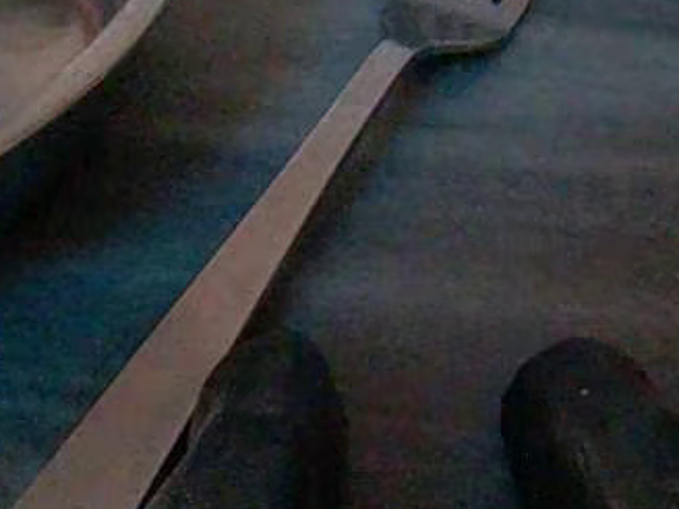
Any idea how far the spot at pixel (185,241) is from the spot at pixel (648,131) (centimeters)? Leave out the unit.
7.4

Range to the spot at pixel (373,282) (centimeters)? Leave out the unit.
11.9

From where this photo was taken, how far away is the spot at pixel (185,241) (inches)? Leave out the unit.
4.7

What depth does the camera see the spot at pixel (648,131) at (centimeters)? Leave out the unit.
13.3

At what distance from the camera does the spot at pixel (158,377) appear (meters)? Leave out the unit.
0.104

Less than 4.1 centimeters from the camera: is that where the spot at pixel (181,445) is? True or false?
false

